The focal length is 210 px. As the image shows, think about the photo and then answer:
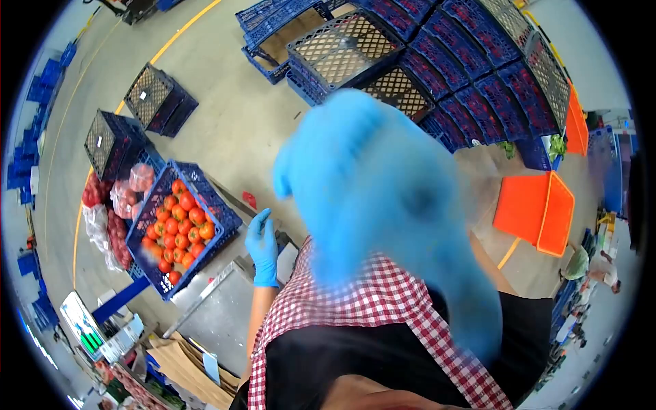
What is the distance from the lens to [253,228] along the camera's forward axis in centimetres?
42.5

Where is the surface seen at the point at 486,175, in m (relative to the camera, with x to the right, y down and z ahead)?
(1.286, -0.214, 1.291)

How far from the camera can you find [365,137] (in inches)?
41.64

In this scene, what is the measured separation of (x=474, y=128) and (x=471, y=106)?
16.6 centimetres

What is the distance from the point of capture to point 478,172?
1.296m

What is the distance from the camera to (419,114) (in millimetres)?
996

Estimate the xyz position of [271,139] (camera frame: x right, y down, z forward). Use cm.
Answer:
(-35.3, -43.3, 135.9)

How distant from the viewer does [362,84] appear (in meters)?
0.957

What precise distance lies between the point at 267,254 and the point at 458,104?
1.140m

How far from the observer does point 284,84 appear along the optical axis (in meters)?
1.237

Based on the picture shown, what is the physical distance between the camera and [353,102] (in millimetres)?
1009

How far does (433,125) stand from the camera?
116.0cm

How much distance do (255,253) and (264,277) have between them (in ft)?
0.173

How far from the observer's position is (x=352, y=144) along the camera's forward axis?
109.9cm

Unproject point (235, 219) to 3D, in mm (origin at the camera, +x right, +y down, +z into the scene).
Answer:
(-333, 62, 741)
